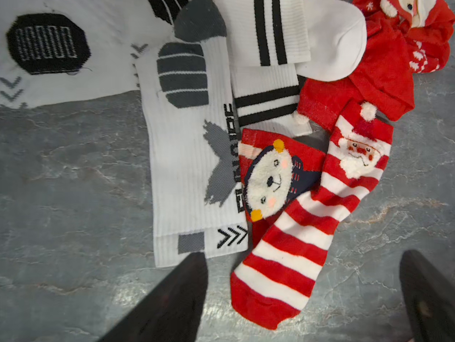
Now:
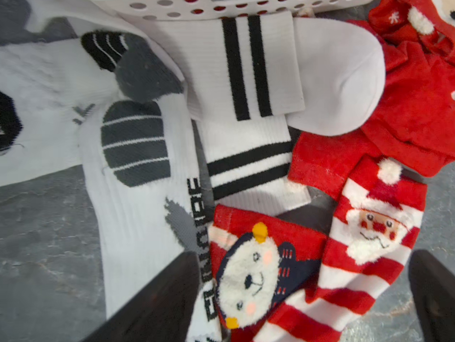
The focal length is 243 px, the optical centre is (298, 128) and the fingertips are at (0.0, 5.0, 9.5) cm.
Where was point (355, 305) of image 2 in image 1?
[346, 203]
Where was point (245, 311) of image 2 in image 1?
[267, 204]
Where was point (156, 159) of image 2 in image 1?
[198, 89]
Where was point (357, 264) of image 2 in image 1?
[346, 176]
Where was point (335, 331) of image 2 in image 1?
[334, 219]
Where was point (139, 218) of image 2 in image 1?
[183, 133]
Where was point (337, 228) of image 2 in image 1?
[333, 148]
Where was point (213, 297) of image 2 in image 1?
[242, 195]
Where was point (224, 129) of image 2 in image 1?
[248, 73]
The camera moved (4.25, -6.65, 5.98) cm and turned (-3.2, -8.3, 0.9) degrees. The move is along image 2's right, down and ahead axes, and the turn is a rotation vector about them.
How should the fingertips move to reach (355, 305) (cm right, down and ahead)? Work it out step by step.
Match in image 1: (346, 203)
Lens distortion: small
With the camera's turn undone = (346, 203) rotated by (3.2, 8.3, -0.9) degrees = (384, 190)
Disparity in y = 190 - 305 = -115 px
Pixels from centre = 190 - 128 = 62 px
Depth = (focal length × move down - pixels from centre × move ahead) / disparity = (243 × (-6.65) - 62 × 5.98) / (-115) = (-1615.95 - 370.76) / (-115) = -1986.71 / (-115) = 17.3 cm
Right of the camera ≈ 4.0 cm
Down from the camera ≈ 11.8 cm
From the fingertips = (right, down, depth) - fingertips = (4.0, 11.8, 17.3) - (0.0, 5.0, 9.5) = (4.0, 6.8, 7.8) cm
If I closed now, would that point be between the fingertips? no
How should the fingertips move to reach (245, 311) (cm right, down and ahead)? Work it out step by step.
Match in image 1: (267, 204)
Lens distortion: small
With the camera's turn undone = (267, 204) rotated by (3.2, 8.3, -0.9) degrees = (304, 189)
Disparity in y = 189 - 311 = -122 px
Pixels from centre = 189 - 128 = 61 px
Depth = (focal length × move down - pixels from centre × move ahead) / disparity = (243 × (-6.65) - 61 × 5.98) / (-122) = (-1615.95 - 364.78) / (-122) = -1980.73 / (-122) = 16.2 cm
Right of the camera ≈ -3.5 cm
Down from the camera ≈ 11.4 cm
From the fingertips = (right, down, depth) - fingertips = (-3.5, 11.4, 16.2) - (0.0, 5.0, 9.5) = (-3.5, 6.4, 6.7) cm
If I closed now, would that point be between the fingertips? no
